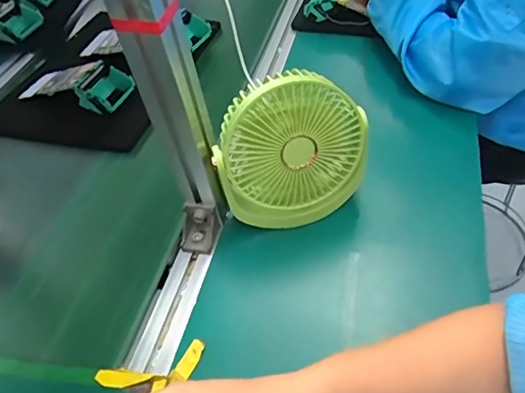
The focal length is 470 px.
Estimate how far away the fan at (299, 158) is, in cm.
50.1
